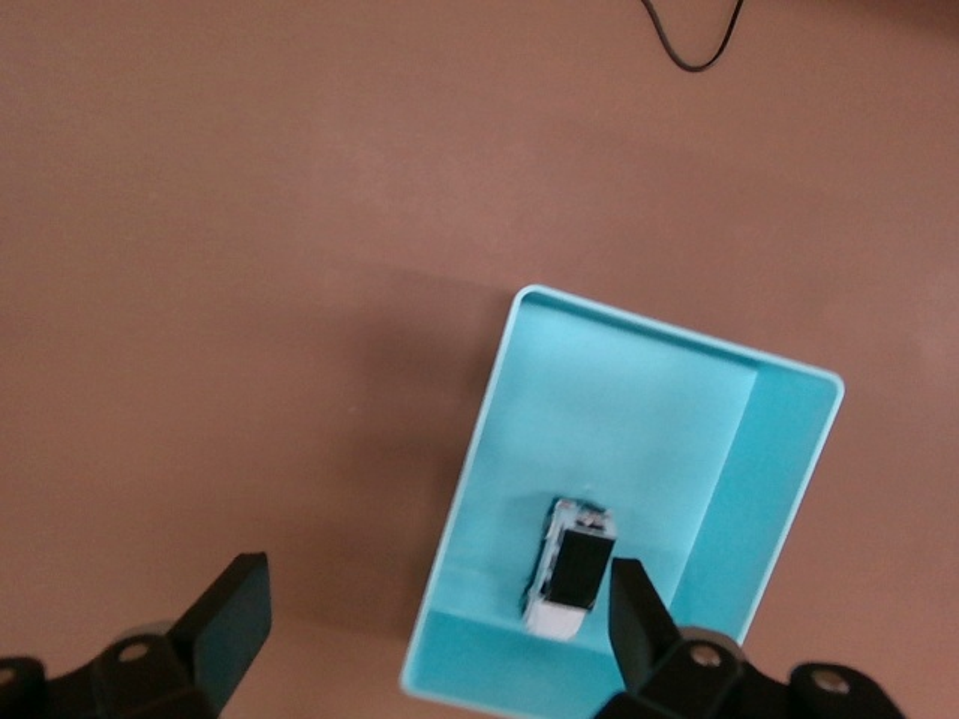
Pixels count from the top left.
The lateral shift required before the jaws line up with the turquoise bin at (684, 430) is 0.19 meters to the right.
The fingertips would draw even with the turquoise bin after a forward move of 0.34 meters.
